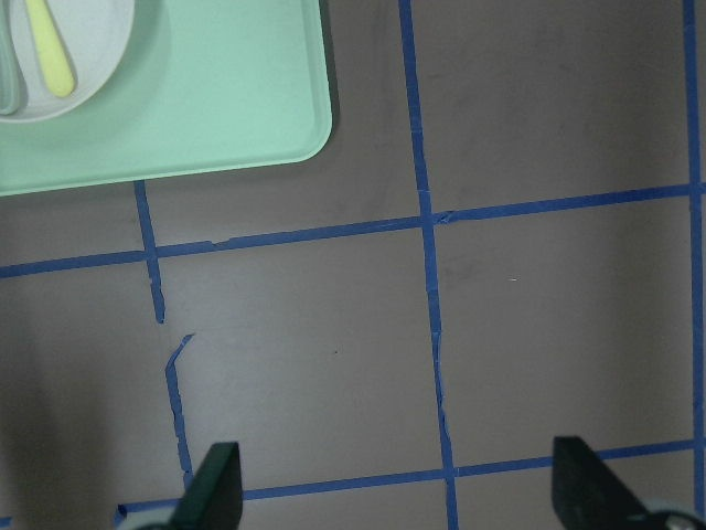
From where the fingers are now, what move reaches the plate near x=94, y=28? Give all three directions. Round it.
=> left 9 in, then up 9 in, then forward 11 in
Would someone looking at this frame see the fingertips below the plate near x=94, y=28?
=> yes
